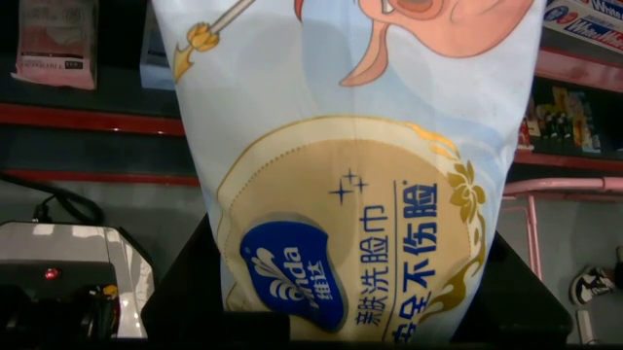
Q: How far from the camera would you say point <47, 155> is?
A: 90.5 cm
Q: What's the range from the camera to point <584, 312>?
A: 148.6 cm
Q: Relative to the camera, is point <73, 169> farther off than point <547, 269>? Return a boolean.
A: False
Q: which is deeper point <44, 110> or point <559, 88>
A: Point <559, 88>
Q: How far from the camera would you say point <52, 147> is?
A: 90.8 cm
